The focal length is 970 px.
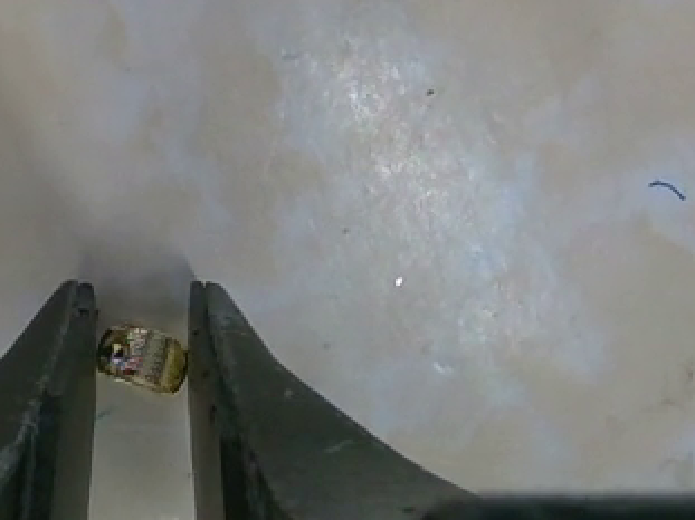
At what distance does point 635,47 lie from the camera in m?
0.17

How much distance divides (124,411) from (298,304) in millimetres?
33

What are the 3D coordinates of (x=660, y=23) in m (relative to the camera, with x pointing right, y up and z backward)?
(0.049, 0.038, -0.165)

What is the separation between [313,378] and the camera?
0.16m

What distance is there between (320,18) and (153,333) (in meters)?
0.06

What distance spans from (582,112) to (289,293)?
2.17 inches

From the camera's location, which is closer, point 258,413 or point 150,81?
point 258,413

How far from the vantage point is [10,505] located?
8.2cm

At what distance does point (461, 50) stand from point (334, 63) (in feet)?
0.07

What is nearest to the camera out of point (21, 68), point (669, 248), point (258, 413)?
point (258, 413)

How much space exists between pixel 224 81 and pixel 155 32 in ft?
0.04

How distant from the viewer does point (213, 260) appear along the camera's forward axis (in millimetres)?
154

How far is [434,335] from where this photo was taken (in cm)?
16.5

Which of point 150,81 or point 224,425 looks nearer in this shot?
point 224,425

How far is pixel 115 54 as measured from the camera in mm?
144

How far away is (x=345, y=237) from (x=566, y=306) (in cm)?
3.9

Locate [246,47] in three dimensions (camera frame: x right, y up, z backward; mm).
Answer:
(-16, 33, -149)

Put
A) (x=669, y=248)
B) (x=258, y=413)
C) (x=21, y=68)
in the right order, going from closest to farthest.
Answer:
(x=258, y=413) → (x=21, y=68) → (x=669, y=248)

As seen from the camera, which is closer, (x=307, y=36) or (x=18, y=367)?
(x=18, y=367)

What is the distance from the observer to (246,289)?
156 millimetres

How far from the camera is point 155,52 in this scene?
0.15 m

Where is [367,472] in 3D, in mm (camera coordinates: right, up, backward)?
(1, -17, -82)

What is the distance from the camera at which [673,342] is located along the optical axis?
17.6 centimetres
